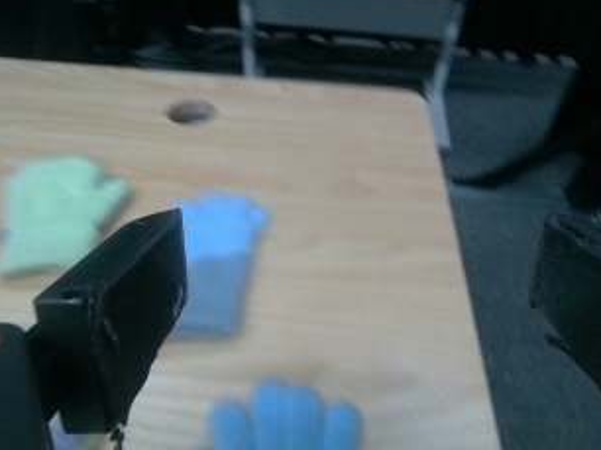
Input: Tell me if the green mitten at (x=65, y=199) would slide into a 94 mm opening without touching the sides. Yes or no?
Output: Yes
